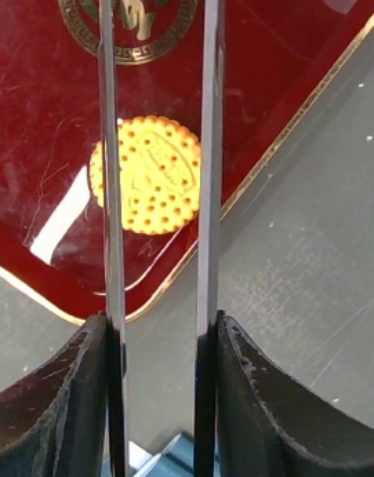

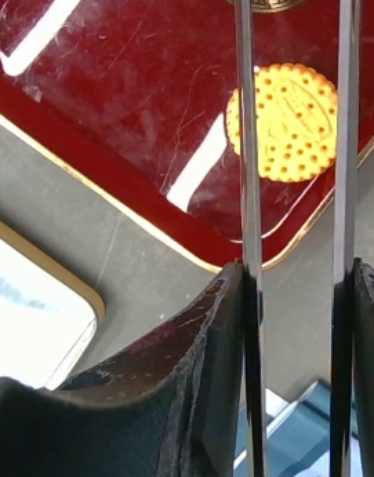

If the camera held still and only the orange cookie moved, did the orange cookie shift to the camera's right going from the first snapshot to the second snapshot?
yes
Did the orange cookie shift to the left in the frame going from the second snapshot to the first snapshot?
yes
